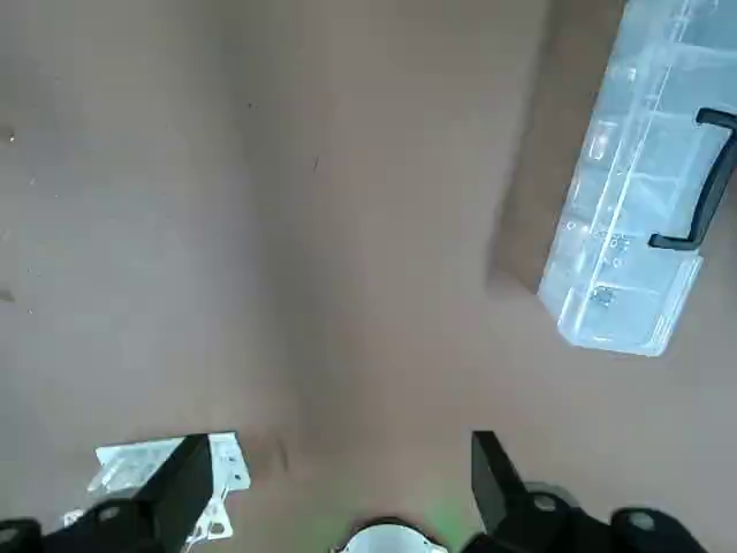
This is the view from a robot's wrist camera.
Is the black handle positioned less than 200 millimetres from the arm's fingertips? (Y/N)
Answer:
N
